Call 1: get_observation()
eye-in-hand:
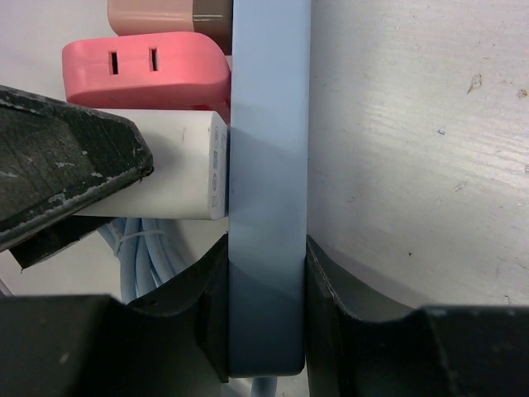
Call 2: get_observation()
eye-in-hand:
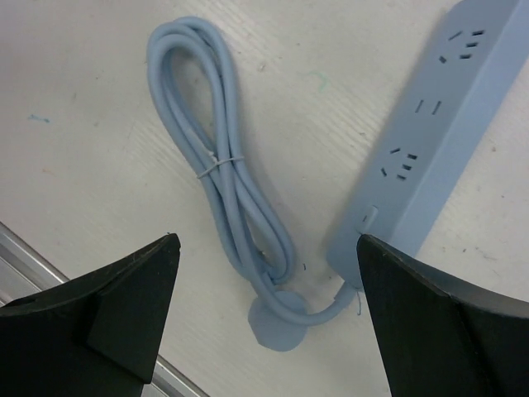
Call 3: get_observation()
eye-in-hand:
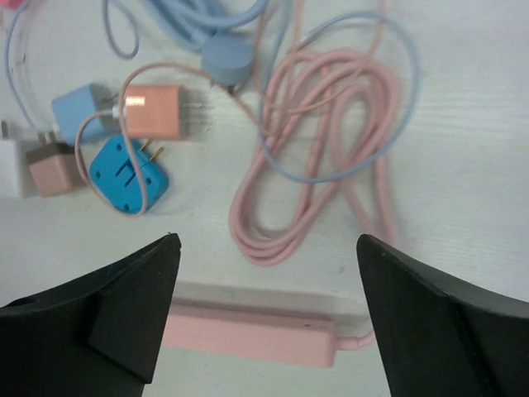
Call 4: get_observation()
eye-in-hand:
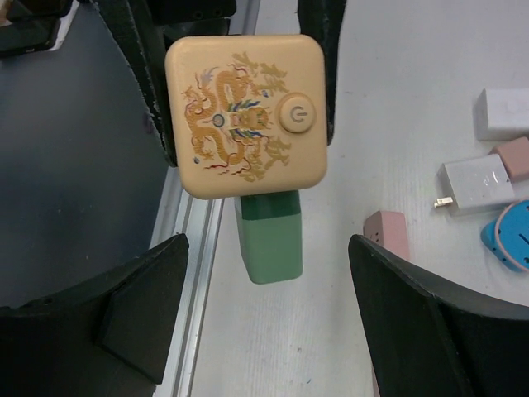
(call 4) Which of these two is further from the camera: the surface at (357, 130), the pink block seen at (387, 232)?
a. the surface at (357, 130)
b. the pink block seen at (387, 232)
a. the surface at (357, 130)

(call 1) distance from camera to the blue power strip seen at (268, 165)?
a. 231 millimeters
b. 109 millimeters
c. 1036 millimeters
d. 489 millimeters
b. 109 millimeters

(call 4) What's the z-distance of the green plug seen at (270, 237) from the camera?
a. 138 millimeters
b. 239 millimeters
a. 138 millimeters

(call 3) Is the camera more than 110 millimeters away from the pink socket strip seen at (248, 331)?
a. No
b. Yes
b. Yes

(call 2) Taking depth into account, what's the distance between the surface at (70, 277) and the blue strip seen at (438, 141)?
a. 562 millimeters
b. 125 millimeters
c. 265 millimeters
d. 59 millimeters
c. 265 millimeters

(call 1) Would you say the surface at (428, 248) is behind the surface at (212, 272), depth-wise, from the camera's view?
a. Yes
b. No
a. Yes

